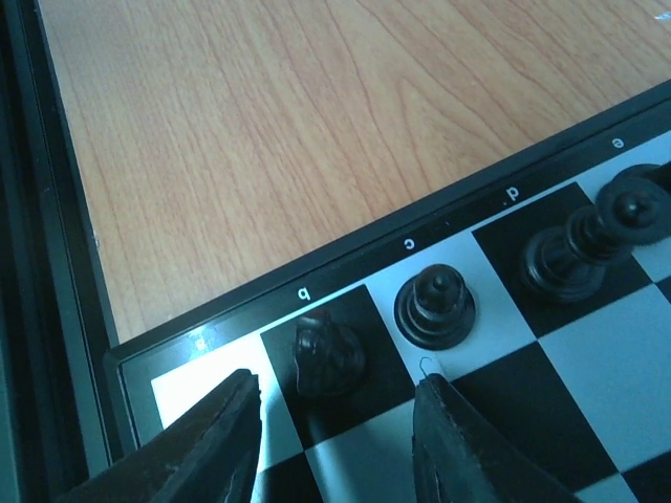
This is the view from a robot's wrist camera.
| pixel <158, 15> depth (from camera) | 0.178 meters. |
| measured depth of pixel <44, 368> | 0.150 meters. |
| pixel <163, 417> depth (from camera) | 0.108 meters. |
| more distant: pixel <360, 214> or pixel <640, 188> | Pixel <360, 214>. |
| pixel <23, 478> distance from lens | 0.130 meters. |
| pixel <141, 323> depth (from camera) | 0.134 meters. |
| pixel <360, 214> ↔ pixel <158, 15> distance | 0.132 meters. |
